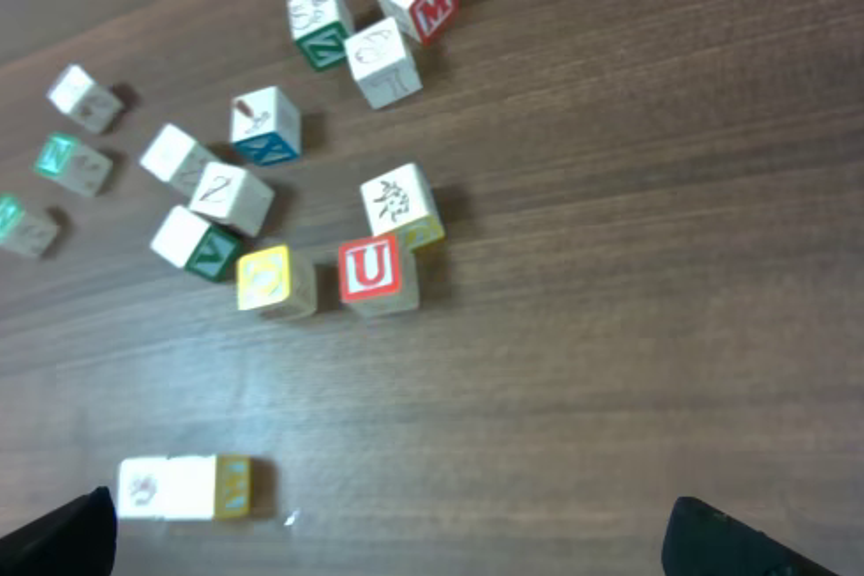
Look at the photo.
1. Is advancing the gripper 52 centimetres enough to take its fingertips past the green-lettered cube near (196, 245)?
Yes
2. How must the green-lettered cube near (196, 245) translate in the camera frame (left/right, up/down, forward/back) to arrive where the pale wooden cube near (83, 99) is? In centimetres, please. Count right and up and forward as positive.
(-10.5, +11.1, +7.6)
